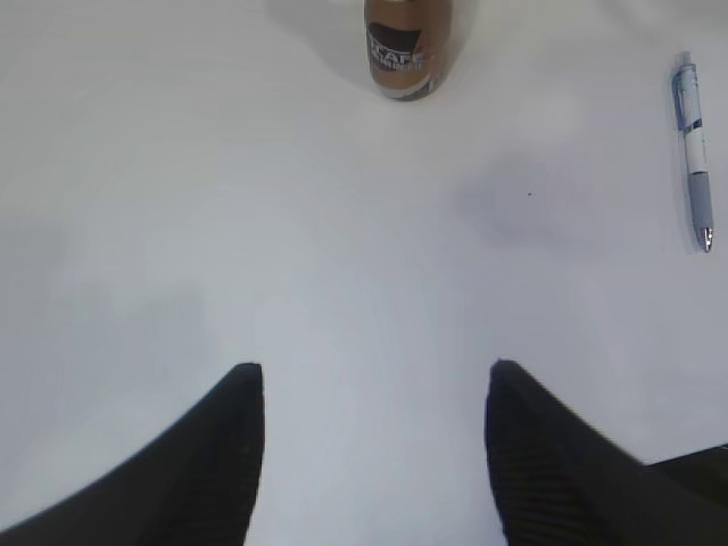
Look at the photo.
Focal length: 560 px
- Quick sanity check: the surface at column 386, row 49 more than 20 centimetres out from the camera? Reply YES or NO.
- YES
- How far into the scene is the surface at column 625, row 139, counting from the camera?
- 41.0 centimetres
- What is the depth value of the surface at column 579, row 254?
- 39.3 centimetres
